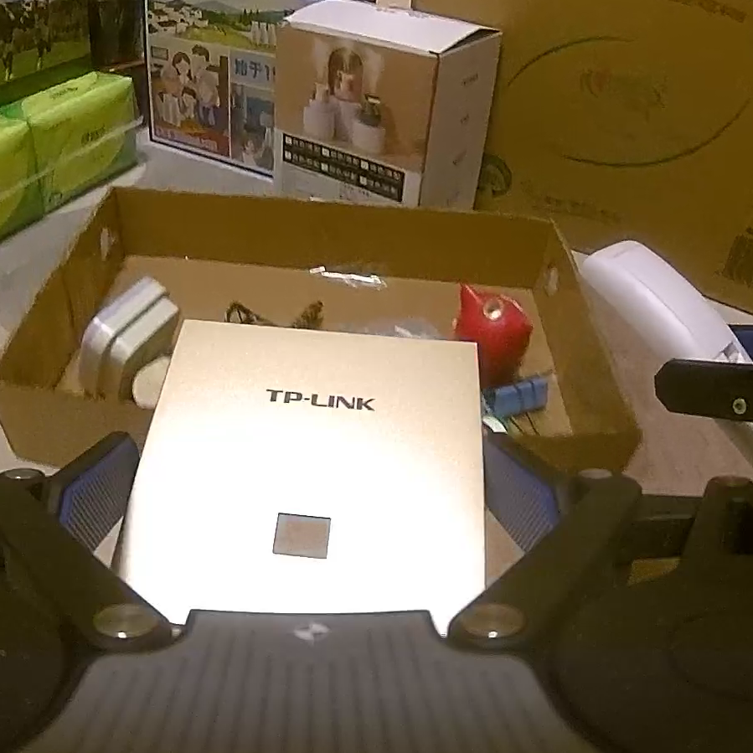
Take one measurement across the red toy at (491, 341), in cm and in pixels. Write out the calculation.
Real span ~ 4.4 cm
Endpoints: (453, 331), (525, 350)
Span in the image = sqrt((525 - 453)**2 + (350 - 331)**2) = 74 px
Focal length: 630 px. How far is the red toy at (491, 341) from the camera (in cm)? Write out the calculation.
Depth = focal length * real span / span in the image = 630 * 4.4 / 74 = 37.5 cm
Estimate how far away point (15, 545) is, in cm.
7.2
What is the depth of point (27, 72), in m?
0.52
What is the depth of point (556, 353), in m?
0.40
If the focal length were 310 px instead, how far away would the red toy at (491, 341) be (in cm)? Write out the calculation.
Depth = focal length * real span / span in the image = 310 * 4.4 / 74 = 18.4 cm
